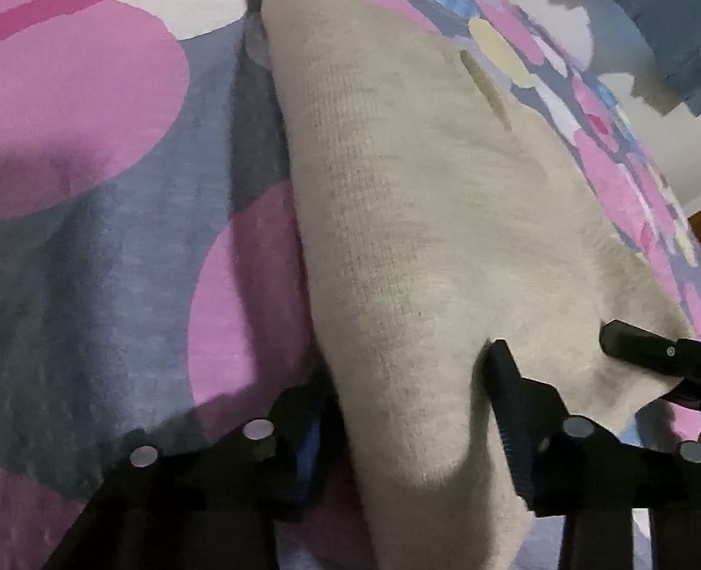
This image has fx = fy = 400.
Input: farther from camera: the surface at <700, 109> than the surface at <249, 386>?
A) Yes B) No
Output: A
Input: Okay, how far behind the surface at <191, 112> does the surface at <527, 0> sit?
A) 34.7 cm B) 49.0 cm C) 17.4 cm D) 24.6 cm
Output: B
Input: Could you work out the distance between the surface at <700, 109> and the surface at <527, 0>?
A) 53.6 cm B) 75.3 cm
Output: B
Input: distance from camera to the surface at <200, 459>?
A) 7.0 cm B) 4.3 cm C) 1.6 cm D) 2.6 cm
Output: A
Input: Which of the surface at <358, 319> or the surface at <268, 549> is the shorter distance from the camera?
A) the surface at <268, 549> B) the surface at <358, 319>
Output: A
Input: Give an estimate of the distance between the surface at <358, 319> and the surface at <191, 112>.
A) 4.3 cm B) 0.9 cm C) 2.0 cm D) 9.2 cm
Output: D
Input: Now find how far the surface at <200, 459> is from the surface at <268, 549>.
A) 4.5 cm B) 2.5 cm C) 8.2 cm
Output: B
